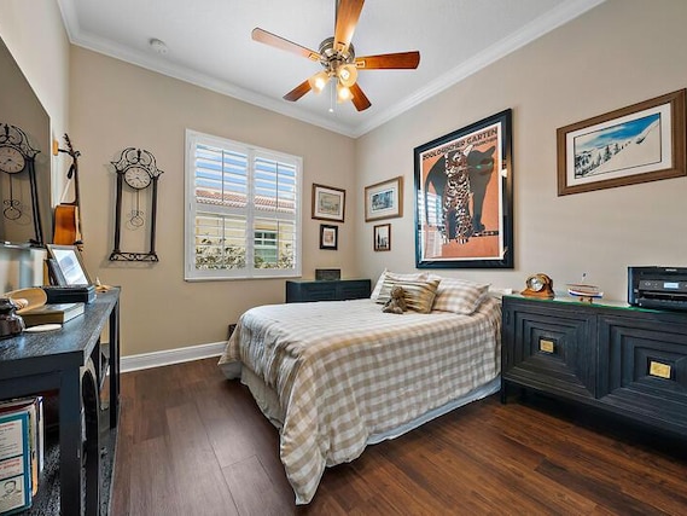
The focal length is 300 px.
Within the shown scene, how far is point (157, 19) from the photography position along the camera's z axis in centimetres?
259

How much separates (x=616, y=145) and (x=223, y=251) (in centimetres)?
370

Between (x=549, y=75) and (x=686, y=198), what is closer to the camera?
(x=686, y=198)

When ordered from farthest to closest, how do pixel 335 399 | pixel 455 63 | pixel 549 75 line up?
pixel 455 63 > pixel 549 75 > pixel 335 399

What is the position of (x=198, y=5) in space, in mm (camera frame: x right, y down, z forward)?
(-1151, -2011, 2415)

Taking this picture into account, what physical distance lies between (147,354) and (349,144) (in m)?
3.72

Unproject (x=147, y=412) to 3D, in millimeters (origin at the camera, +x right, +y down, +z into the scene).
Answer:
(-1380, 1094, 2152)

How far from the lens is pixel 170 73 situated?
3192mm

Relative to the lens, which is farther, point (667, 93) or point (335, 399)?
point (667, 93)

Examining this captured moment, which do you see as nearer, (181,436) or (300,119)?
(181,436)

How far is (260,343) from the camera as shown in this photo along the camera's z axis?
211 cm

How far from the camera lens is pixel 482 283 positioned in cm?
293

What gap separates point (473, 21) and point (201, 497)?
3.73 meters

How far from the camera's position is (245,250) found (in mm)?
3650

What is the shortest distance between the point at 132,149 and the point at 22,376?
3.05m

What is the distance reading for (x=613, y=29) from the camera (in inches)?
83.6

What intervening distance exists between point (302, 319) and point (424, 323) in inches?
35.0

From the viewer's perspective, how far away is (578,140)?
228 centimetres

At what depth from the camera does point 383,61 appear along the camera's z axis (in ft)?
7.50

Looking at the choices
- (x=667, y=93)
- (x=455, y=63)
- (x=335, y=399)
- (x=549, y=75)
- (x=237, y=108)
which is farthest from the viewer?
(x=237, y=108)

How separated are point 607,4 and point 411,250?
2592mm

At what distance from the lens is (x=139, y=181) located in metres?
3.02

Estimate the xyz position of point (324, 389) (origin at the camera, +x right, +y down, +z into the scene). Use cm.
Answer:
(-10, 69, 156)
